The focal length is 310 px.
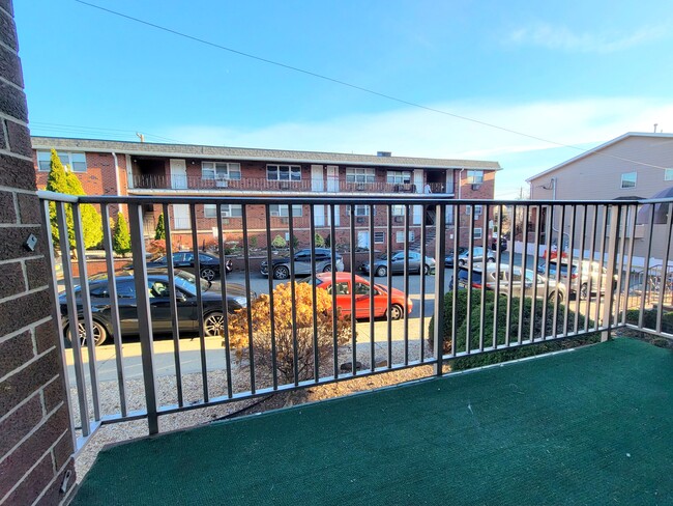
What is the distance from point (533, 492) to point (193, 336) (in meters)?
5.65

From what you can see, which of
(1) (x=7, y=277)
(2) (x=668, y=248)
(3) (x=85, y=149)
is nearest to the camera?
(1) (x=7, y=277)

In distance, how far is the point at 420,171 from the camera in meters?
19.5

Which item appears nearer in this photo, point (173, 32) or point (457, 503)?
point (457, 503)

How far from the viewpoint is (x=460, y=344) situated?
3.55 meters

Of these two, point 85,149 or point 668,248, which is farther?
point 85,149

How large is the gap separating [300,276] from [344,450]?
466 inches

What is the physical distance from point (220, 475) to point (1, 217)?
1.06 meters

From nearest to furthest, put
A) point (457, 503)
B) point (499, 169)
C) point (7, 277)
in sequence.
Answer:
point (7, 277)
point (457, 503)
point (499, 169)

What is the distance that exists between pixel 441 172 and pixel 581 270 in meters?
19.3

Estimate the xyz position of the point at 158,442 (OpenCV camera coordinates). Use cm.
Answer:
(-76, 81, 133)

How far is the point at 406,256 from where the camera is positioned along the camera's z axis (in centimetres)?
170

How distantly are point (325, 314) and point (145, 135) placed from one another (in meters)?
18.6

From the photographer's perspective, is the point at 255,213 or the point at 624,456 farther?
the point at 255,213

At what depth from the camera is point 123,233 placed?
40.5 ft

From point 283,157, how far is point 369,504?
17282mm

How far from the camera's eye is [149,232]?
47.7 feet

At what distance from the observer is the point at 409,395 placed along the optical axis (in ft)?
5.53

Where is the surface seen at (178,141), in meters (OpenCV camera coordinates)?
(-8.35, -5.89, 16.48)

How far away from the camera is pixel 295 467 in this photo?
1189 mm

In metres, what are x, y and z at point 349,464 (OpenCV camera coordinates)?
(0.05, 0.81, 1.20)

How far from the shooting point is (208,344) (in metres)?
5.29

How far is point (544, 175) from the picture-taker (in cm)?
1811
